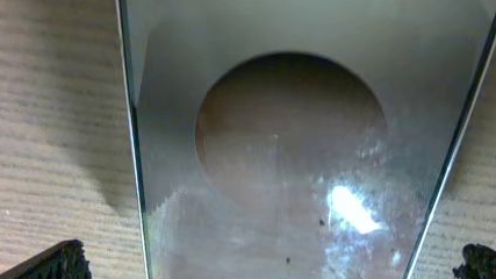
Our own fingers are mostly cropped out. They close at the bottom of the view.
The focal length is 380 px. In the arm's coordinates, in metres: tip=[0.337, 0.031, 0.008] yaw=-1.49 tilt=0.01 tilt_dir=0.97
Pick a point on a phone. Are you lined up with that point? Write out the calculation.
Phone: pixel (310, 28)
Going straight down, the gripper lands at: (281, 228)
Error right in the picture ≈ 0.006 m
Error up in the picture ≈ 0.057 m
Picture right, in the arm's axes = (cos(yaw), sin(yaw)) = (cos(-1.49), sin(-1.49)) = (0.081, -0.997)
Picture up, in the arm's axes = (-sin(yaw), cos(yaw)) = (0.997, 0.081)
Move = error right × picture right + error up × picture up = 0.006 × (0.081, -0.997) + 0.057 × (0.997, 0.081) = (0.057, -0.001) m
New position = tip + move = (0.337, 0.031) + (0.057, -0.001) = (0.394, 0.030) m
Distance to move = √(0.057² + (-0.001)²) = 0.057 m
Lined up (within 0.02 m)? 0.057 ≥ 0.02, so no
